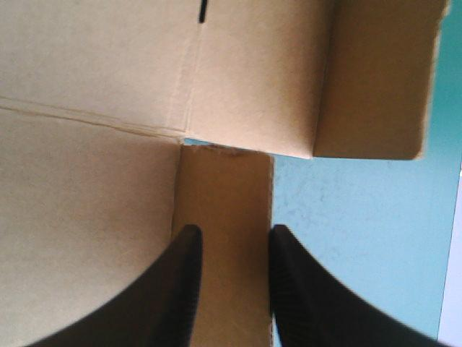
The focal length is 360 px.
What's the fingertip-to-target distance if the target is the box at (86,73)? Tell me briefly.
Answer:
The box at (86,73) lies roughly 10.6 cm from the fingertips.
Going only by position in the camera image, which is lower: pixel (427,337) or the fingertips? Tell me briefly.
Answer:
In the camera image, pixel (427,337) appears lower than the fingertips.
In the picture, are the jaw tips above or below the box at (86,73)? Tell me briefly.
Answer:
The jaw tips appear below the box at (86,73) in the picture.
